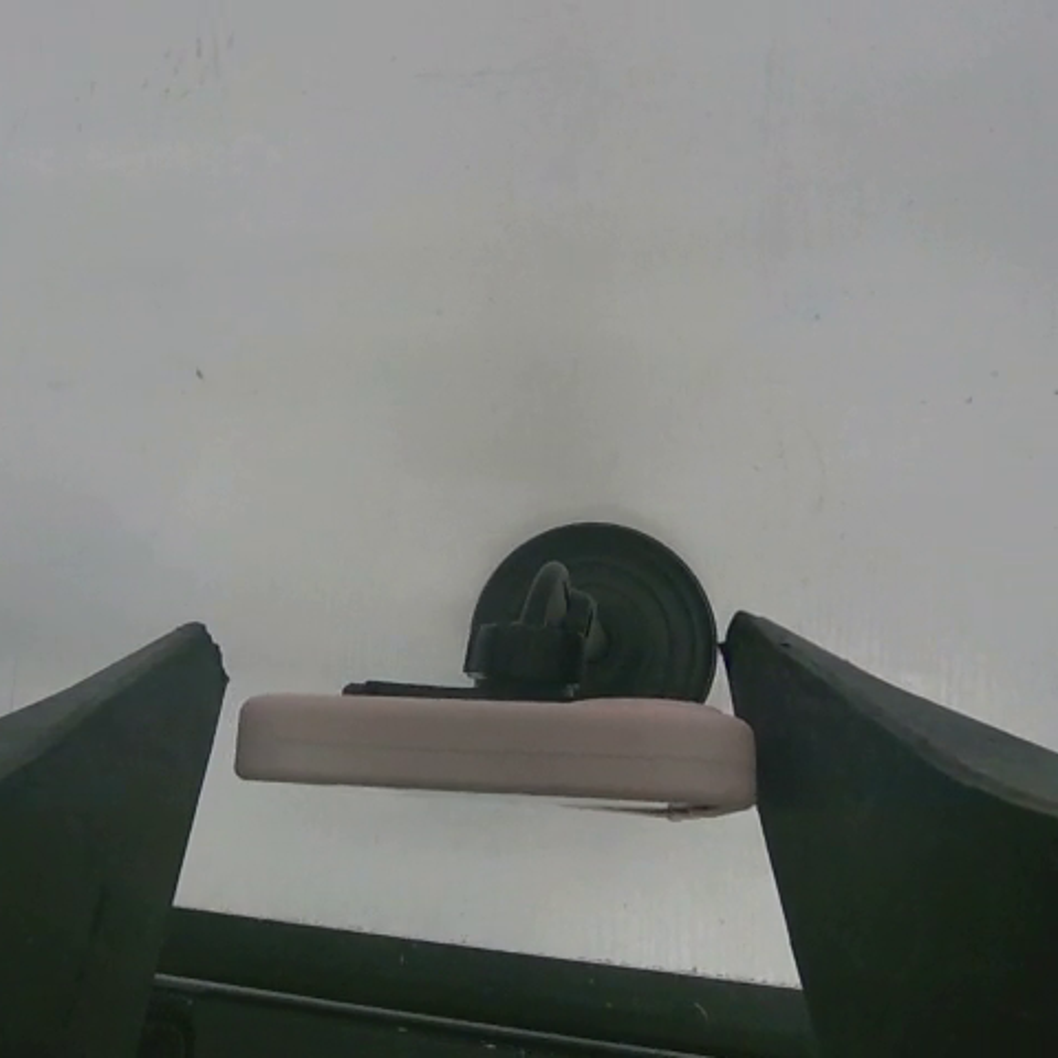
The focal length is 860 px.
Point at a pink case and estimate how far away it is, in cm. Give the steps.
Pixel: (682, 754)
Opposite edges: (241, 721), (753, 765)
Size in pixels = √((753 - 241)² + (765 - 721)²) = 514 px
Real size ≈ 6.9 cm
Distance from the camera = focal length × real size / size in pixels = 860 × 6.9 / 514 = 11.5 cm
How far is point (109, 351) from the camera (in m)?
0.478
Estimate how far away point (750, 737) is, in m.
0.109
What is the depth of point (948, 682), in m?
0.366
